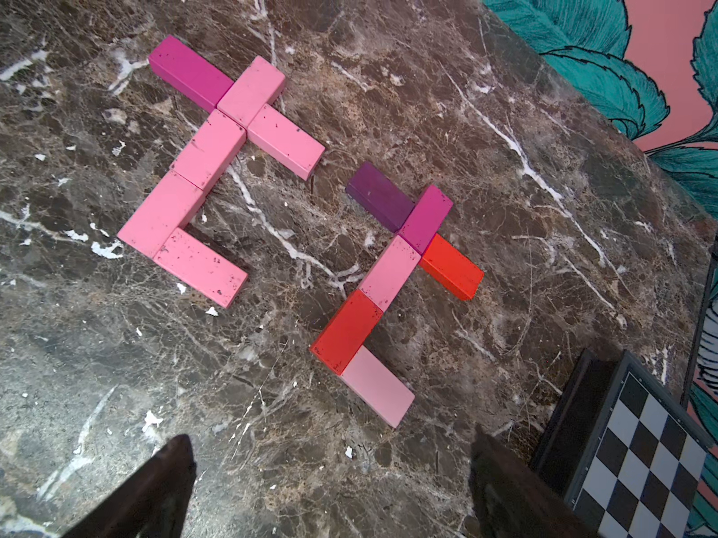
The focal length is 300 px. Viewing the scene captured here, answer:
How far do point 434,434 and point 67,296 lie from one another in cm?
30.3

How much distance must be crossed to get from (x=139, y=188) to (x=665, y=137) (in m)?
0.629

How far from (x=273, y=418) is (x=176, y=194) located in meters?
0.174

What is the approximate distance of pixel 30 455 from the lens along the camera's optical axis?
0.170 m

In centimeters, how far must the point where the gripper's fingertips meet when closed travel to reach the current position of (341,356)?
14.5

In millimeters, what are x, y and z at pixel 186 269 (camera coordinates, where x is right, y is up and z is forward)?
(-126, -1, 209)

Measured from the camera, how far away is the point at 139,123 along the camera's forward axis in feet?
0.750

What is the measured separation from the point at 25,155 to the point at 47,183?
24 mm

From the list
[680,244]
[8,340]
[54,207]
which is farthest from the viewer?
[680,244]

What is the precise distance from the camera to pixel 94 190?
20.9 centimetres

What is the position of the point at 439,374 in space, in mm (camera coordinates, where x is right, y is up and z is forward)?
(71, -89, 280)

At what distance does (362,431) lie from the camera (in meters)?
0.247

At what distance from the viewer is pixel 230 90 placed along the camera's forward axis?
24.4 cm

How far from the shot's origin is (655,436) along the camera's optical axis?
30.4 centimetres

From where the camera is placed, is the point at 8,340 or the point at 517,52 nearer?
the point at 8,340

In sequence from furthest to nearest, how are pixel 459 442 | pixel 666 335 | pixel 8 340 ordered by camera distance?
pixel 666 335, pixel 459 442, pixel 8 340

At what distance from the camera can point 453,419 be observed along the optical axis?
0.277 metres

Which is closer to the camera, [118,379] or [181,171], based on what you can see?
[118,379]

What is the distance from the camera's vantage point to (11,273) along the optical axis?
18.3 cm

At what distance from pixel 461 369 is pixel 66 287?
0.323 meters

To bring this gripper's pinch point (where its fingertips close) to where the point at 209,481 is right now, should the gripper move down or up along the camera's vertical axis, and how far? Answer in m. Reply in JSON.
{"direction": "down", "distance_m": 0.088}

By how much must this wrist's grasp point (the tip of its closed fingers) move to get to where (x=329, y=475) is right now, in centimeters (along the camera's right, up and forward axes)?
(-1.5, -9.8, 13.8)

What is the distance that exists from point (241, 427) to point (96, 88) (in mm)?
271

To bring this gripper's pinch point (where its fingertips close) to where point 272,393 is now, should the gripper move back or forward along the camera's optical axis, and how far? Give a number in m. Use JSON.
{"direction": "forward", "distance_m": 0.134}

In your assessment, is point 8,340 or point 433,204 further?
point 433,204

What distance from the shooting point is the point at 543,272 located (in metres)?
0.343

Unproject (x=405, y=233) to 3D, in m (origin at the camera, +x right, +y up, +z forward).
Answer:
(0.040, 0.029, 0.278)
